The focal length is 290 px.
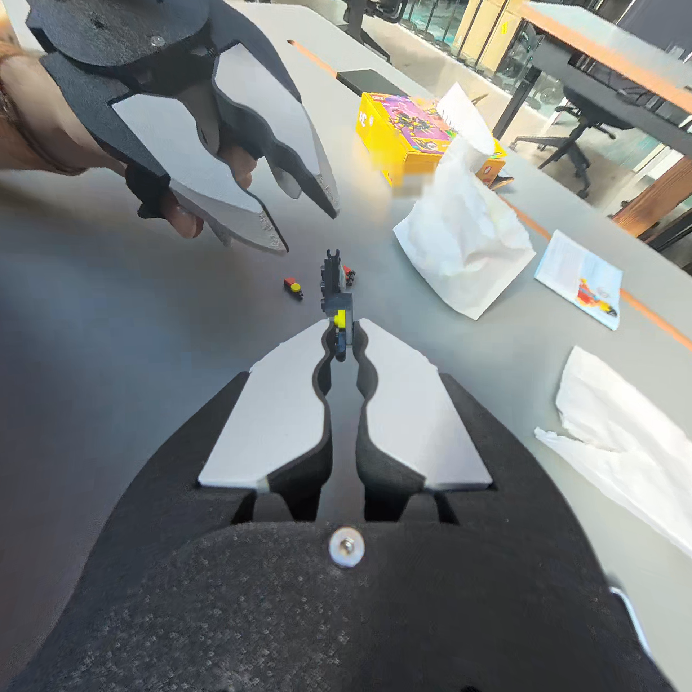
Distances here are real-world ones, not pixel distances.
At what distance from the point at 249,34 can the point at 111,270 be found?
0.181m

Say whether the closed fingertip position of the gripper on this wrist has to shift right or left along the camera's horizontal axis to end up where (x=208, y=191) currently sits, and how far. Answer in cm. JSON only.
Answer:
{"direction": "left", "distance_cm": 6.1}

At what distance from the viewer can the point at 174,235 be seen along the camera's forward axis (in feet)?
0.827

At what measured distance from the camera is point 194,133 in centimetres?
13.2

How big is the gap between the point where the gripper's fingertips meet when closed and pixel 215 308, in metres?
0.133

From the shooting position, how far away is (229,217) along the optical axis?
0.133 meters

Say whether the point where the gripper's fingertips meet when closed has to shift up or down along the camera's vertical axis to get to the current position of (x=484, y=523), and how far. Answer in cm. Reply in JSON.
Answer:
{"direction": "down", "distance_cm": 4.5}

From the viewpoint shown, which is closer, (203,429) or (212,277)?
(203,429)

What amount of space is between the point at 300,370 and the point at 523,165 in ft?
1.970

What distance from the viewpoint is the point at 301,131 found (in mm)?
144

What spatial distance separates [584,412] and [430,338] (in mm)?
137

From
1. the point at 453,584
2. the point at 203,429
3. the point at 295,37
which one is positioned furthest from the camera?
the point at 295,37

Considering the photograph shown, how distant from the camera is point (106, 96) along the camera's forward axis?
0.126 metres

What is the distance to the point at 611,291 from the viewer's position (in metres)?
0.365

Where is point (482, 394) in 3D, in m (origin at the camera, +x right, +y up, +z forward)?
(0.116, -0.041, 0.248)

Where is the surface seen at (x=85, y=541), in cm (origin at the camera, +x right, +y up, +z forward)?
(-13.1, -9.8, 14.6)

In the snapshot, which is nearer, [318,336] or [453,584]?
[453,584]

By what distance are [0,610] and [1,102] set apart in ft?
0.852

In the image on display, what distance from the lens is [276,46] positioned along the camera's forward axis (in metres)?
0.496

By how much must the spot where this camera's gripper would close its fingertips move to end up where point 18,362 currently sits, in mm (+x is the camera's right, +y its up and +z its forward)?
(-199, -20, 34)

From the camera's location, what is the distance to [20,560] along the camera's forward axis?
0.450 ft

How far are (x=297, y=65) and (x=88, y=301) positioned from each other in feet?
1.714

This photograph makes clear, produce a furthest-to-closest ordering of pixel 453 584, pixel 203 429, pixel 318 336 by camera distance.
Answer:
1. pixel 318 336
2. pixel 203 429
3. pixel 453 584

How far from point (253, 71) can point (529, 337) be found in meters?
0.305

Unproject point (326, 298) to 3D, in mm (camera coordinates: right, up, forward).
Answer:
(-9, 22, 136)

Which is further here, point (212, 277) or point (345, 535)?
point (212, 277)

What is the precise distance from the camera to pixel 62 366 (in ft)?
0.596
